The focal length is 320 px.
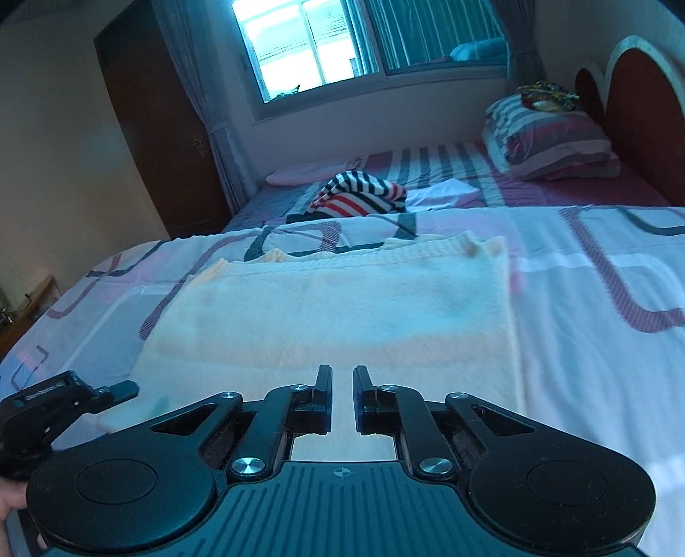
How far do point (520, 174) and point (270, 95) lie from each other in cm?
168.0

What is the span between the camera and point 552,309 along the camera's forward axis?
23.5 centimetres

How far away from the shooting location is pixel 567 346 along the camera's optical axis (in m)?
0.20

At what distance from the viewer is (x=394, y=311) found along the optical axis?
0.28 metres

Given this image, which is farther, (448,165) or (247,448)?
(448,165)

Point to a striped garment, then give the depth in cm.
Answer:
[359,199], 87.7 cm

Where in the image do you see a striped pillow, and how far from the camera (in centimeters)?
[552, 142], 90.1 centimeters

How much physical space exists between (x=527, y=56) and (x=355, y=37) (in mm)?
1014

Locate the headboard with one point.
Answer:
(633,112)

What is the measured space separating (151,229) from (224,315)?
264.9cm

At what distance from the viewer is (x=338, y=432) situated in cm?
20.4

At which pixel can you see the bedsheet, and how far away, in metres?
(600, 342), 0.191 metres

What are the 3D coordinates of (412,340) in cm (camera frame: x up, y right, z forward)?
(-3.6, 5.6, 25.0)

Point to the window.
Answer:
(364,38)

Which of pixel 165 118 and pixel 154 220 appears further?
pixel 154 220

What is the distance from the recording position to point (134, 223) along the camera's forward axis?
223.9 cm

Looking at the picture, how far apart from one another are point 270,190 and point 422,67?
115.8cm

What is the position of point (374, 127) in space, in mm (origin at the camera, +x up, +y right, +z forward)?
(986, 187, 1681)

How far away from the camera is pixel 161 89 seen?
1663 mm

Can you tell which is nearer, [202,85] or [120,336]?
[120,336]

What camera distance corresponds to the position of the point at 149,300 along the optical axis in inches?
17.48

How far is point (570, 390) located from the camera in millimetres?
174
